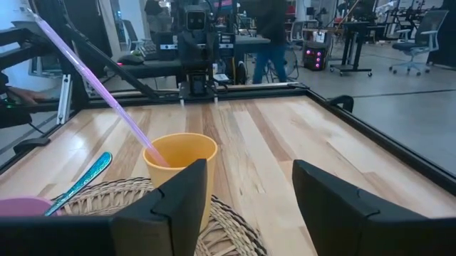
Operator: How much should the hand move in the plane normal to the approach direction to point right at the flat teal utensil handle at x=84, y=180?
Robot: The move is 0.155 meters left and 0.070 meters down.
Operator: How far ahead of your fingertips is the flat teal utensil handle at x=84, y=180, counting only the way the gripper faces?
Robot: 0.099 meters.
